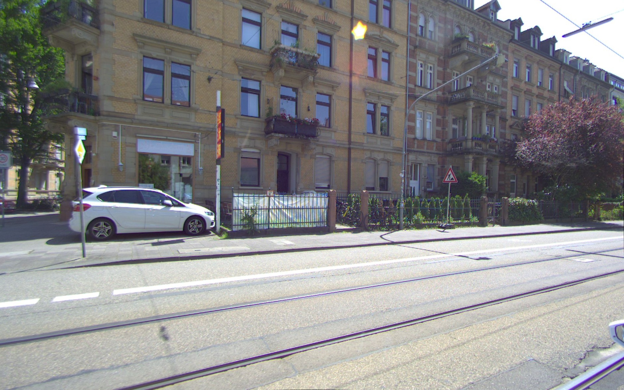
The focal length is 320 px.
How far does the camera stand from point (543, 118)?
24.1 meters

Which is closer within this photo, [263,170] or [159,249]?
[159,249]

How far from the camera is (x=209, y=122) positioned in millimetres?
16086

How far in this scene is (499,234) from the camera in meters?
13.7

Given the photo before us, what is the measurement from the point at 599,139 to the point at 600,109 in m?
2.18

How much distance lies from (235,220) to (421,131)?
17.7 metres

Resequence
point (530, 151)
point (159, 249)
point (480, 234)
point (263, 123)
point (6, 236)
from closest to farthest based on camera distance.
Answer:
point (159, 249) → point (6, 236) → point (480, 234) → point (263, 123) → point (530, 151)

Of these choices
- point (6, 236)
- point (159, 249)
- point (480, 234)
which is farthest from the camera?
point (480, 234)

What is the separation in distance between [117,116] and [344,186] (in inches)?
501

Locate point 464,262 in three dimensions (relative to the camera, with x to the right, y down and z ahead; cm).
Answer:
(343, 142, 730)

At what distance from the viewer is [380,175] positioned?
24.6m

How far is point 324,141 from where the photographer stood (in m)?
19.6

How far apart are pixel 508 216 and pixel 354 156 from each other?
9.83 m

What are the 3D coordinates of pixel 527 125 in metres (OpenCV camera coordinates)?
(18.08, -5.82, 27.11)

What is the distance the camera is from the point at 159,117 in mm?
14946

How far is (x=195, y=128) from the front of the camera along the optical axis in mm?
15741

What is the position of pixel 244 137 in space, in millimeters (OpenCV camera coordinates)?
(-3765, -3085, 17145)

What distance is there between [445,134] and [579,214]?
37.5ft

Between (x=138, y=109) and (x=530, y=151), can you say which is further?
(x=530, y=151)

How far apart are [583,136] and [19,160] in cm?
4352

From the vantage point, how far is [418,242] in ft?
35.1

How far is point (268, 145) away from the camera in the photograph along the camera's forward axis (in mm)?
17822

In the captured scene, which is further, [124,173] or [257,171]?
[257,171]
